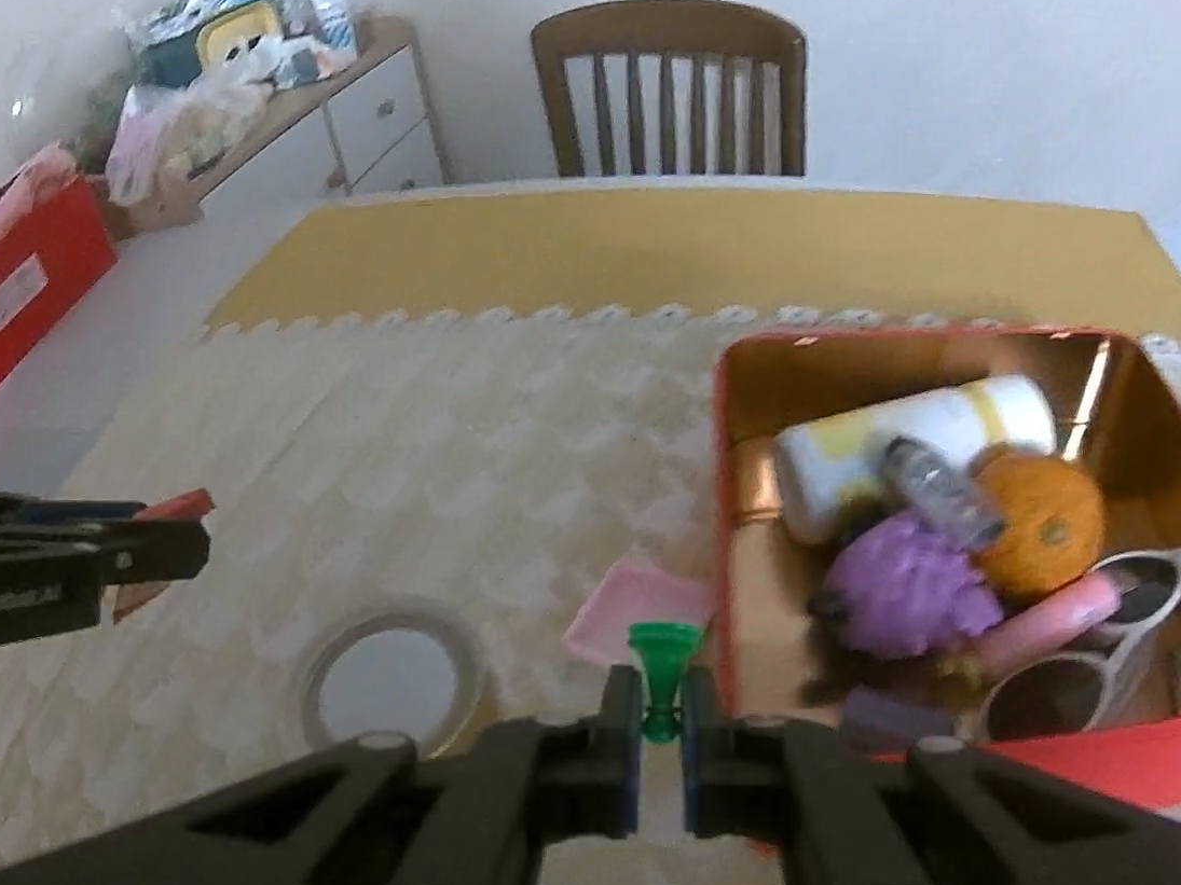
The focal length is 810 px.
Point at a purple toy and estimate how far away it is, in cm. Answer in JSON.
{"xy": [898, 595], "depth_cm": 23.7}
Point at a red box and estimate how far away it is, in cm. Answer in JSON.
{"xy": [54, 254], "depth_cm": 57.3}
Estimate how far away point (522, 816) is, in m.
0.075
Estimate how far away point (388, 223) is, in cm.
57.6
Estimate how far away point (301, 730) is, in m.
0.277
